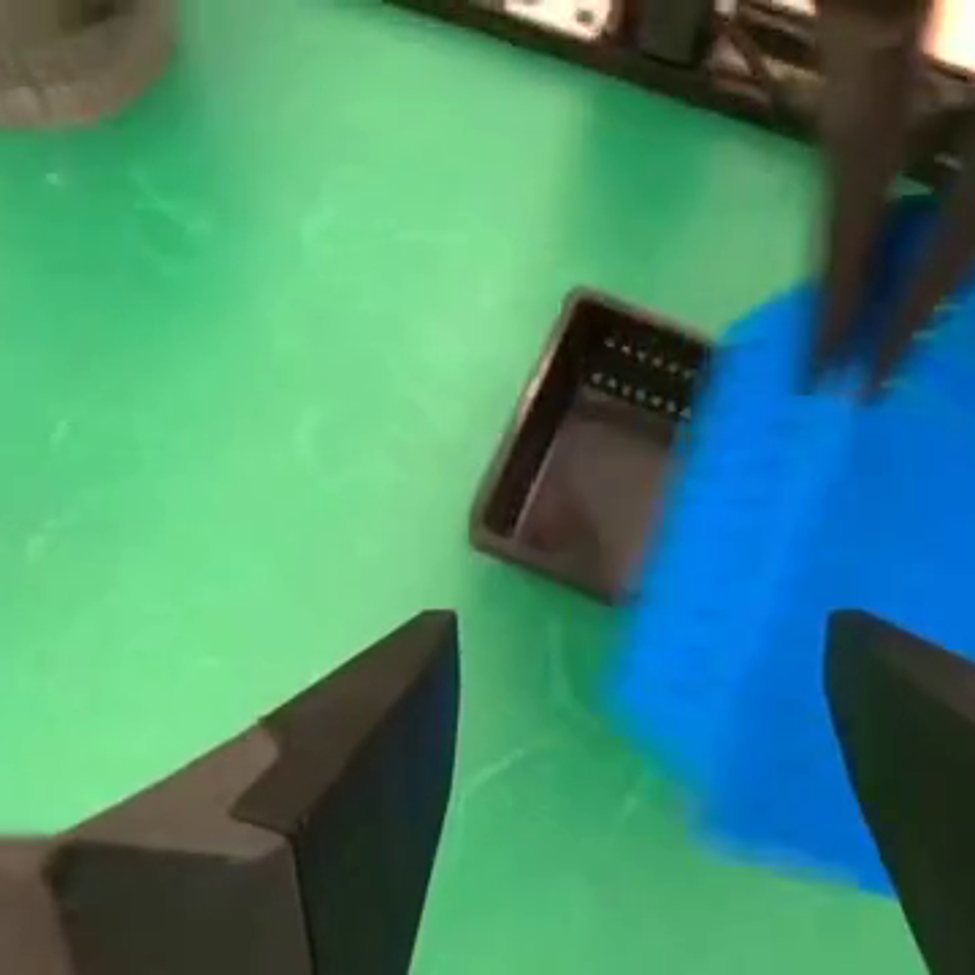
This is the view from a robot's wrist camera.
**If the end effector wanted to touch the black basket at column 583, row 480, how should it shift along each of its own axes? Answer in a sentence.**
Measured from the fingertips in gripper coordinates, the black basket at column 583, row 480 lies 0.2 cm to the left, 6.7 cm down and 25.9 cm forward.

